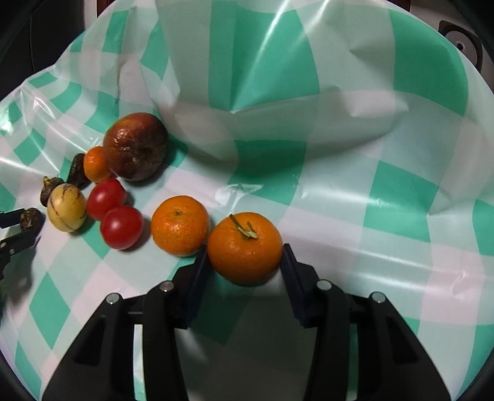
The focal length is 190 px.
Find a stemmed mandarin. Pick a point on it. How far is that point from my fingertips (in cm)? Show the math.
Where the fingertips would meet: at (249, 257), depth ≈ 12.9 cm
Stemmed mandarin: at (244, 247), depth ≈ 9.7 cm
Ahead = object depth - fingertip depth = 9.7 - 12.9 = -3.2 cm
Right of the fingertips ≈ -0.2 cm
Down from the fingertips ≈ -1.4 cm
Straight-line distance = √(ahead² + right² + down²) = √((-3.2)² + (-0.2)² + (-1.4)²) = 3.5 cm
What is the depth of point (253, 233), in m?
0.100
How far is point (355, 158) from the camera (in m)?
0.113
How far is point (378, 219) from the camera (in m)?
0.108
